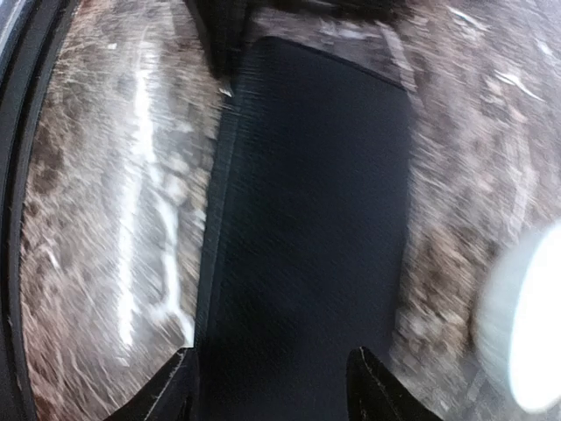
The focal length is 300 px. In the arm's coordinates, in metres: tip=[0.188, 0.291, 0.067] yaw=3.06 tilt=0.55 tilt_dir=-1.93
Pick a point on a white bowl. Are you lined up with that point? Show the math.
White bowl: at (517, 319)
Spot straight below the gripper: (256, 321)
Gap right in the image ≈ 0.117 m
Gap up in the image ≈ 0.000 m
Image right, in the arm's axes = (cos(yaw), sin(yaw)) = (cos(3.06), sin(3.06)) = (-0.997, 0.082)
Image up, in the arm's axes = (-sin(yaw), cos(yaw)) = (-0.082, -0.997)
Move = gap right · image right + gap up · image up = 0.117 · (-0.997, 0.082) + 0.000 · (-0.082, -0.997) = (-0.117, 0.010) m
Target = tip + move = (0.188, 0.291) + (-0.117, 0.010) = (0.071, 0.301) m
Length of the move = √((-0.117)² + 0.010²) = 0.117 m
Lined up (within 0.02 m)? 0.117 ≥ 0.02, so no
